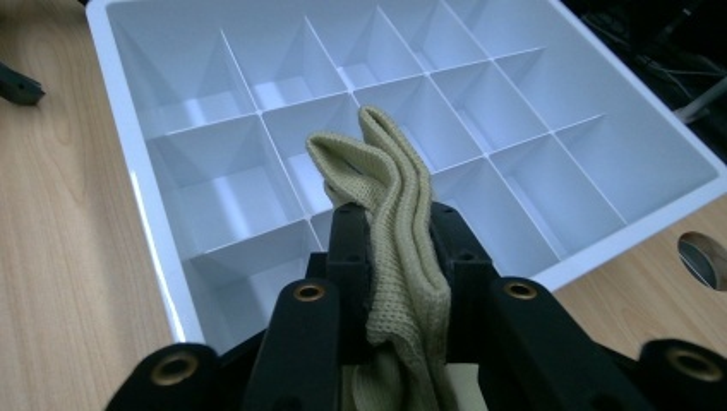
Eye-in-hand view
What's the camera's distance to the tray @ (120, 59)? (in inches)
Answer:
7.2 inches.
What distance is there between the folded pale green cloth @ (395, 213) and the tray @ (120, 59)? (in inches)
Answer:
6.8 inches.
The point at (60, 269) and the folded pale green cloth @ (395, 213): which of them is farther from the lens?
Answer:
The point at (60, 269).
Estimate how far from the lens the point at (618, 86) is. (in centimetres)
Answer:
25.4 centimetres.
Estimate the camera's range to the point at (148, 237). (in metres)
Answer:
0.142 metres.
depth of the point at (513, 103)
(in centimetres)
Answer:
27.3 centimetres.
